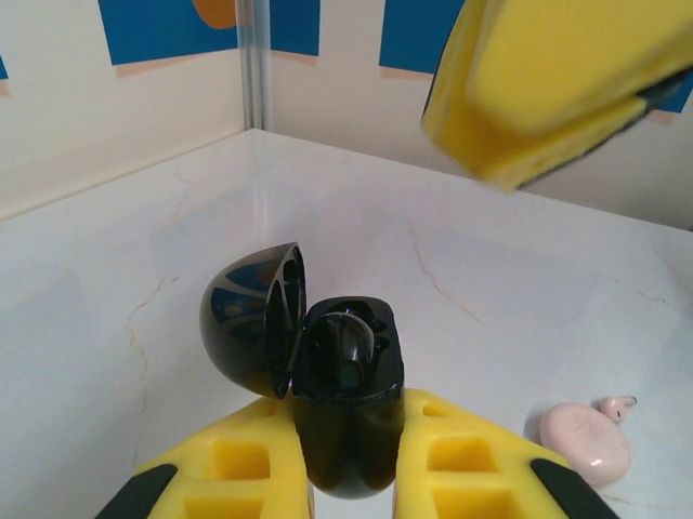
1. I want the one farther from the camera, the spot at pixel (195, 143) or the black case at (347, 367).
That's the spot at pixel (195, 143).
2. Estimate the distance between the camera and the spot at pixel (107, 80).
I'd say 21.4 in.
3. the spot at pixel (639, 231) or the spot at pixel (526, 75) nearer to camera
The spot at pixel (526, 75) is in front.
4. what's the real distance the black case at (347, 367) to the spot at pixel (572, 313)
Close to 14.4 in.
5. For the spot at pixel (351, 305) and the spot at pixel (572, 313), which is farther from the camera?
The spot at pixel (572, 313) is further away.
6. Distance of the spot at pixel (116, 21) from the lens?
21.0 in.
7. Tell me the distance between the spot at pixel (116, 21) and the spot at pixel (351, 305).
Looks like 23.8 in.
